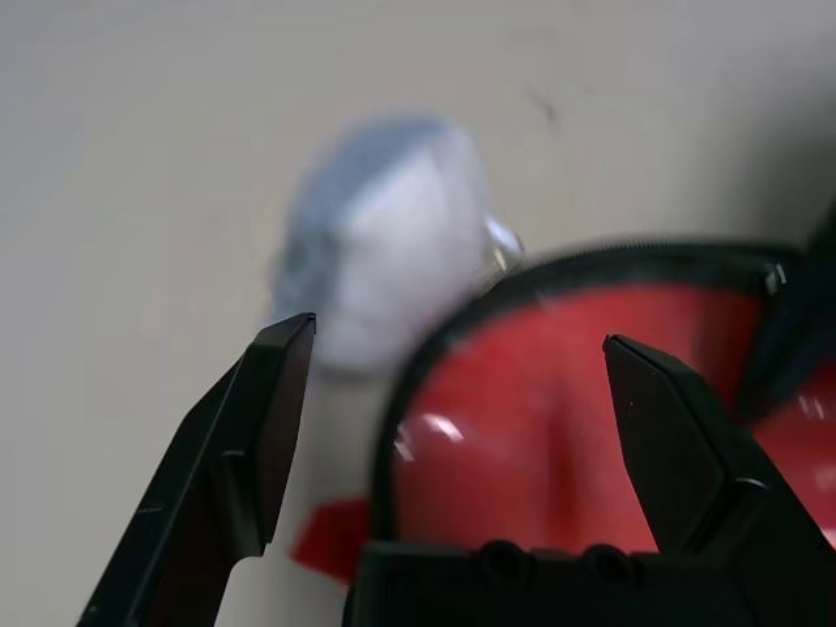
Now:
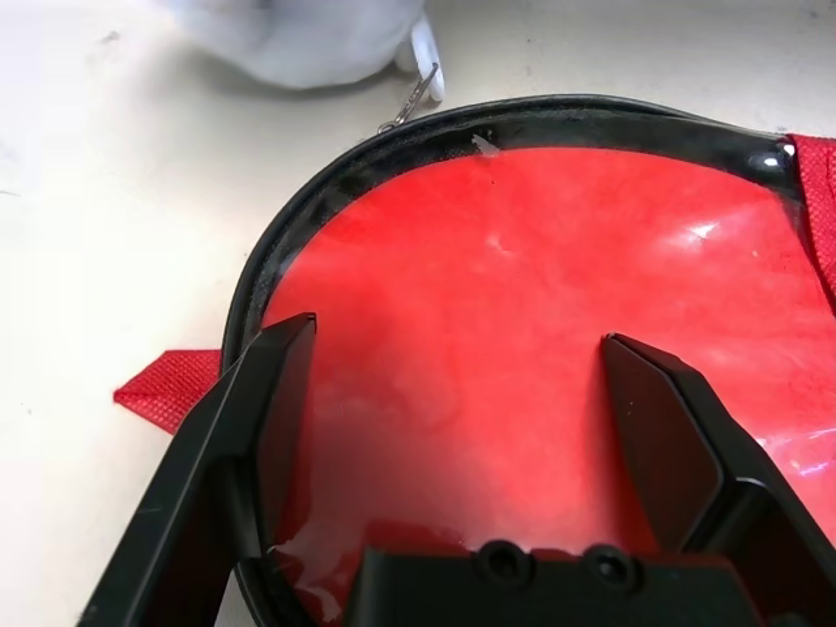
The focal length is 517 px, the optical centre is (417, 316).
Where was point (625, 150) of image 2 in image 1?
[688, 300]
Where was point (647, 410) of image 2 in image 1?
on the gripper
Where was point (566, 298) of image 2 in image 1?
hidden
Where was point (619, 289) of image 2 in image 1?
hidden
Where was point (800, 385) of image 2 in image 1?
out of view
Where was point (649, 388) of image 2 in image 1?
on the gripper
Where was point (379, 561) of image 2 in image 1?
on the gripper
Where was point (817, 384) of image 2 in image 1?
out of view
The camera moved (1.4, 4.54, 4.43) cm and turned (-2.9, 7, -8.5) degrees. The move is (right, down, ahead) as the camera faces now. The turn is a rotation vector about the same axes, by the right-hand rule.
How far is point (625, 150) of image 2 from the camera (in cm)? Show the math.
In image 1: (688, 300)
Lens distortion: small
Without the rotation = (688, 300) rotated by (2.9, -7, 8.5) degrees = (614, 309)
Parallax in y = 309 - 150 = 159 px
Pixels from centre = 309 - 316 = -7 px
Depth = (focal length · move down - pixels from centre · move ahead) / parallax = (517 · 4.54 - (-7) · 4.43) / 159 = (2347.18 - (-31.01)) / 159 = 2378.19 / 159 = 15.0 cm
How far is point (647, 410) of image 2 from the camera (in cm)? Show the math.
In image 1: it moves with the camera, so can't triangulate
Estimated depth ≈ 10.4 cm
